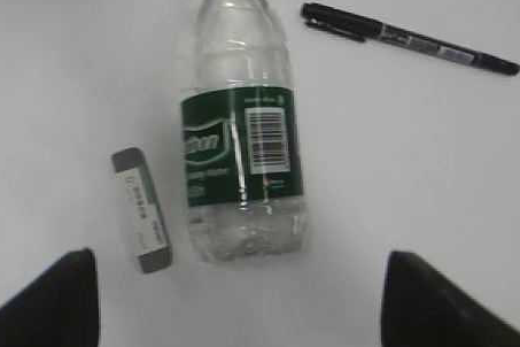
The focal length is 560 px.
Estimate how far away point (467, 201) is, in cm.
32.7
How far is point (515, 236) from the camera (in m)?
0.328
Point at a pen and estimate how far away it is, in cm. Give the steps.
Position in the image: (349, 25)
Edges: (300, 12), (517, 72)
Size in the image = sqrt((517 - 300)^2 + (72 - 12)^2) = 225 px
Real size: about 13.6 cm
Distance = focal length * real size / size in the image = 560 * 13.6 / 225 = 33.8 cm
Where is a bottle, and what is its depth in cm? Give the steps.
Position in the image: (238, 108)
Edges: (185, 97), (291, 87)
Size in the image = sqrt((291 - 185)^2 + (97 - 87)^2) = 106 px
Real size: about 5.2 cm
Distance = focal length * real size / size in the image = 560 * 5.2 / 106 = 27.5 cm
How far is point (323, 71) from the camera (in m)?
0.326
